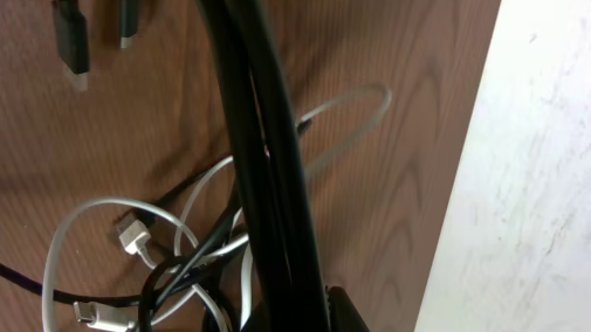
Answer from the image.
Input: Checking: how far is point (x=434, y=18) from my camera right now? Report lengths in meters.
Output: 0.344 m.
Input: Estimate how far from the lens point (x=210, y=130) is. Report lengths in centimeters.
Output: 26.8 cm.
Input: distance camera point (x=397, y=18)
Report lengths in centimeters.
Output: 31.9 cm.
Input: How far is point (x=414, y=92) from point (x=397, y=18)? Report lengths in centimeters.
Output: 8.5 cm.
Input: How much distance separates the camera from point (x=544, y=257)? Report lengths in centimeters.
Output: 44.2 cm.
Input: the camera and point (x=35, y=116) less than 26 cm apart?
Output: Yes.
